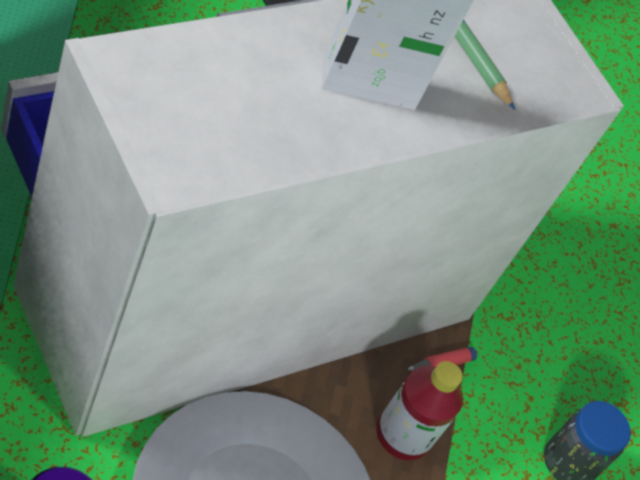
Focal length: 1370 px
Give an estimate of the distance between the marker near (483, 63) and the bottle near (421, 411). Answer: About 0.38 m.
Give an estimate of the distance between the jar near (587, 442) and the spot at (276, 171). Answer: About 0.54 m.
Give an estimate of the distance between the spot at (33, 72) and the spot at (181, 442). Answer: About 1.62 m.
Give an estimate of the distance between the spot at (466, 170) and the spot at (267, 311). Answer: About 0.25 m.
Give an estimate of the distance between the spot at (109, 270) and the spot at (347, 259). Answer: About 0.25 m.
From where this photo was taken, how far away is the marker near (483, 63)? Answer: Estimated at 1.31 m.
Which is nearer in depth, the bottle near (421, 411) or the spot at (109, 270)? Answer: Closer: the spot at (109, 270)
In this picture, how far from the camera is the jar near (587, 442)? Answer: Roughly 1.50 m from the viewpoint.
